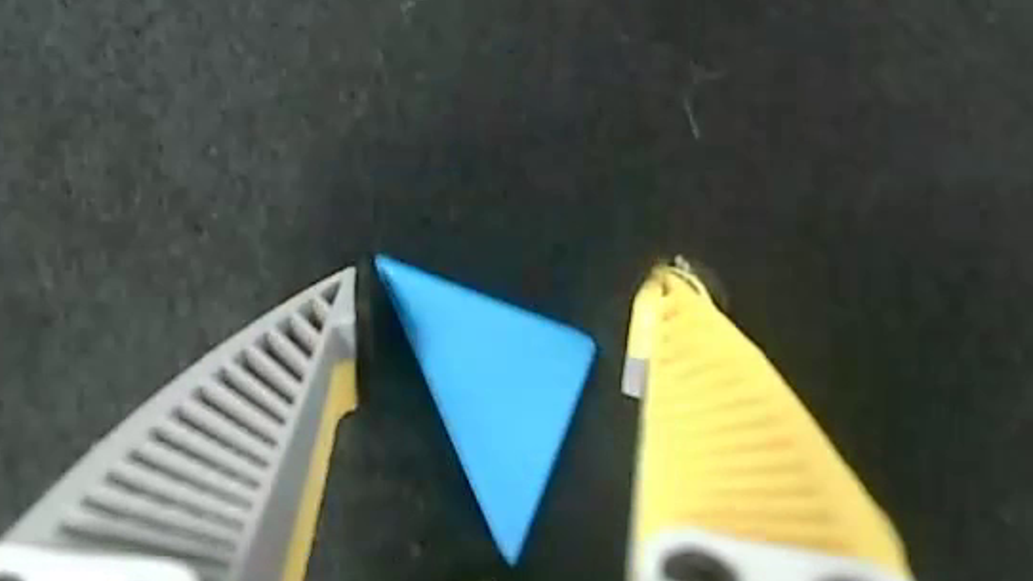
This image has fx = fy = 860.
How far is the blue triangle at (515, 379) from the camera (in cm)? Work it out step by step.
Real size ≈ 2.5 cm
Endpoints: (438, 413), (596, 345)
Size in pixels = √((596 - 438)² + (413 - 345)²) = 172 px
Depth = focal length × real size / size in pixels = 860 × 2.5 / 172 = 12.5 cm
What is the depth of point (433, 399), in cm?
12.8
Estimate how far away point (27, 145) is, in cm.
12.5
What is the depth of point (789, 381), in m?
0.131
